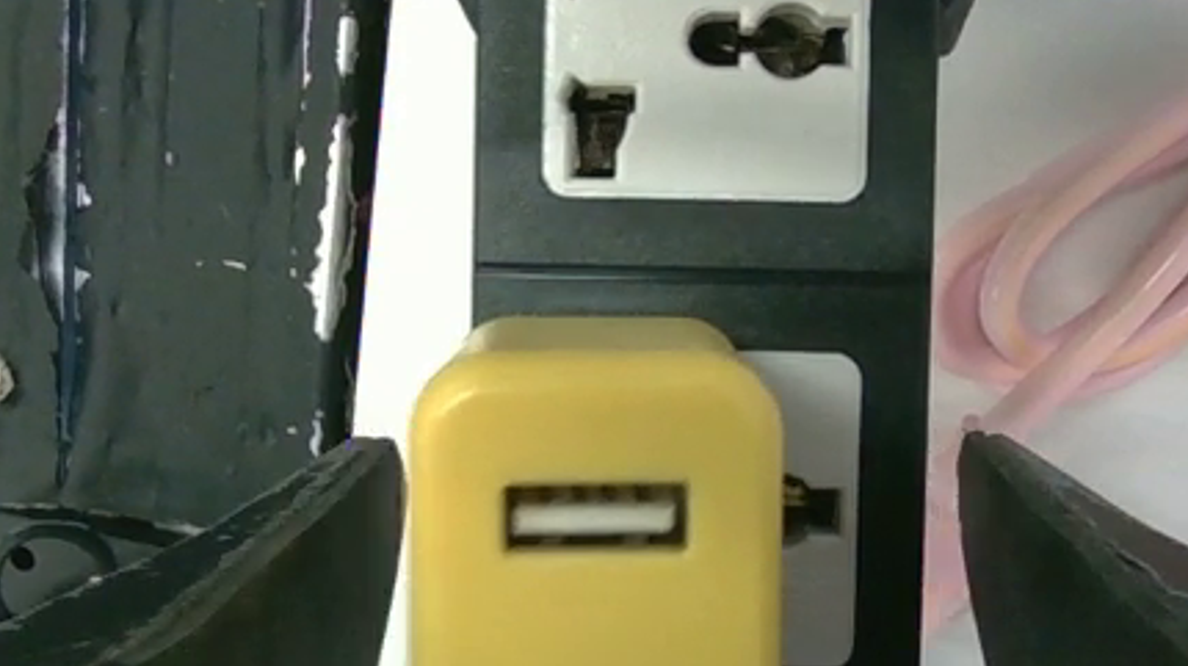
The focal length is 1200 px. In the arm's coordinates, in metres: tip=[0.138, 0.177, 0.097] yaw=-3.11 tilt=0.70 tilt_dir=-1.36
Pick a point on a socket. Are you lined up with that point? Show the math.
Socket: at (705, 67)
Where the gripper would land if lowered straight down: (674, 456)
Gap right in the image ≈ 0.006 m
Gap up in the image ≈ 0.048 m
Image right, in the arm's axes = (cos(yaw), sin(yaw)) = (cos(-3.11), sin(-3.11)) = (-1.000, -0.032)
Image up, in the arm's axes = (-sin(yaw), cos(yaw)) = (0.032, -1.000)
Move = gap right × image right + gap up × image up = 0.006 × (-1.000, -0.032) + 0.048 × (0.032, -1.000) = (-0.004, -0.048) m
Target = tip + move = (0.138, 0.177) + (-0.004, -0.048) = (0.134, 0.129) m
Length of the move = √((-0.004)² + (-0.048)²) = 0.048 m
Lined up (within 0.02 m)? 0.048 ≥ 0.02, so no
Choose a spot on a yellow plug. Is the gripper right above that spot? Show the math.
Yellow plug: at (600, 421)
Where the gripper would land if lowered straight down: (674, 456)
Gap right in the image ≈ 0.006 m (measured parallel to the ground, though from here the point appears left of the landing spot)
Gap up in the image ≈ 0.025 m
Image right, in the arm's axes = (cos(yaw), sin(yaw)) = (cos(-3.11), sin(-3.11)) = (-1.000, -0.032)
Image up, in the arm's axes = (-sin(yaw), cos(yaw)) = (0.032, -1.000)
Move = gap right × image right + gap up × image up = 0.006 × (-1.000, -0.032) + 0.025 × (0.032, -1.000) = (-0.005, -0.025) m
Target = tip + move = (0.138, 0.177) + (-0.005, -0.025) = (0.133, 0.152) m
Length of the move = √((-0.005)² + (-0.025)²) = 0.025 m
Lined up (within 0.02 m)? 0.025 ≥ 0.02, so no
